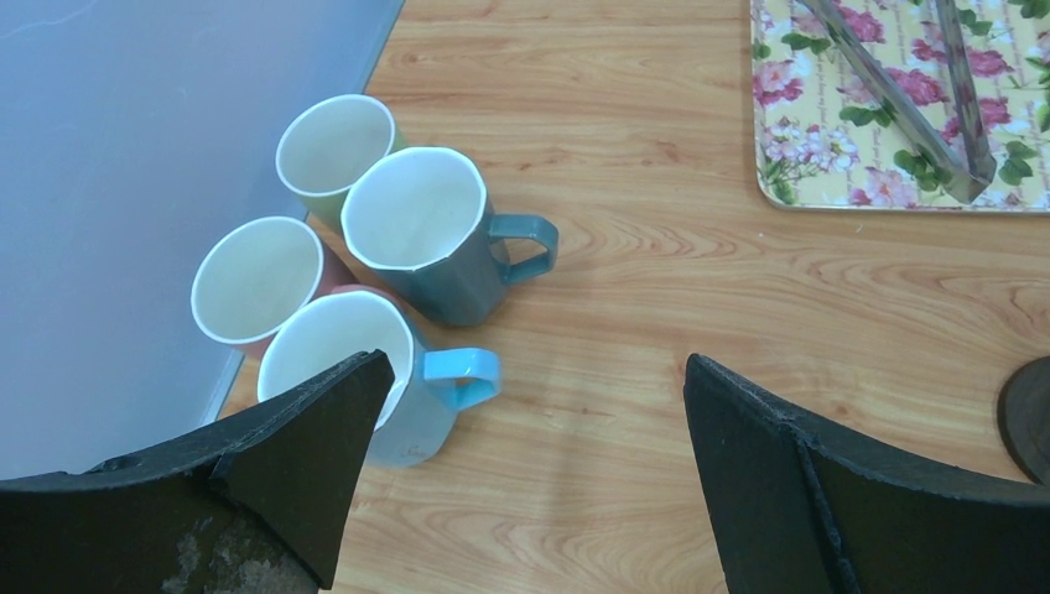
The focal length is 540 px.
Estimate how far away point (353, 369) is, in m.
0.128
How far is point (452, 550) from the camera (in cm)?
32.3
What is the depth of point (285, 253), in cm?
33.4
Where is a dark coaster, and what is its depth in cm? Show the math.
Position in the image: (1025, 390)
Opposite edges: (1023, 366), (1023, 470)
Size in the image = 470 - 366 = 104 px
True size: about 5.9 cm
Distance = focal length * true size / size in the image = 540 * 5.9 / 104 = 30.6 cm
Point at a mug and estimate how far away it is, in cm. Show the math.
Position in the image: (425, 232)
Opposite edges: (365, 173), (509, 285)
Size in the image = sqrt((509 - 365)^2 + (285 - 173)^2) = 182 px
True size: about 11.0 cm
Distance = focal length * true size / size in the image = 540 * 11.0 / 182 = 32.6 cm
